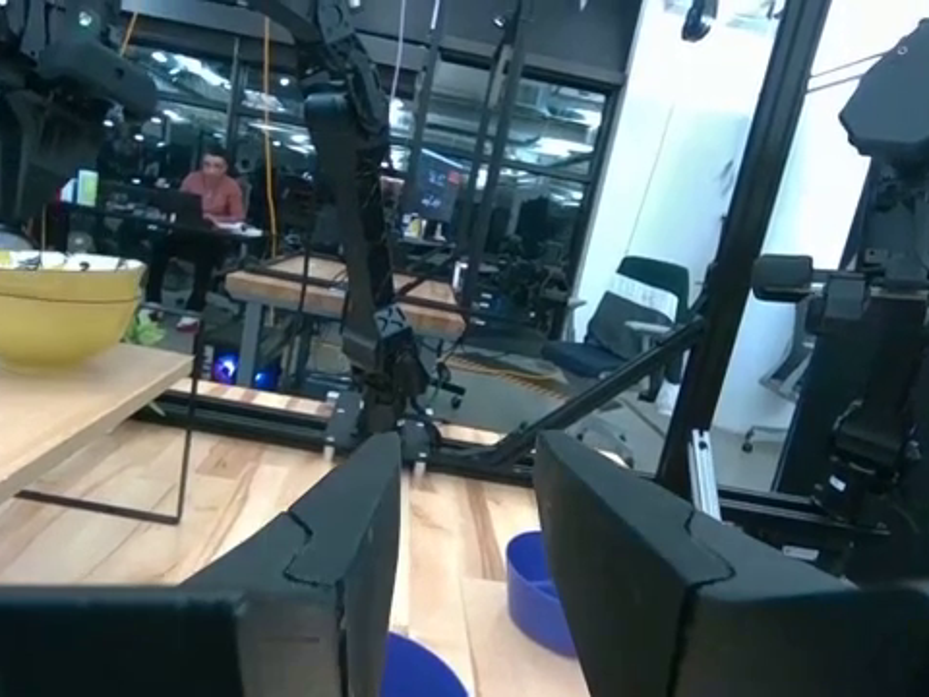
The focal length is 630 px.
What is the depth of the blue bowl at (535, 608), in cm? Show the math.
Real size ≈ 9.4 cm
Edges: (515, 538), (546, 648)
Apparent size = sqrt((546 - 515)^2 + (648 - 538)^2) = 114 px
Distance from the camera = focal length * real size / apparent size = 630 * 9.4 / 114 = 51.9 cm
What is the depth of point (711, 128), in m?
3.91
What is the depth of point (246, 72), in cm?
382.9
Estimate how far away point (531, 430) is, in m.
0.79
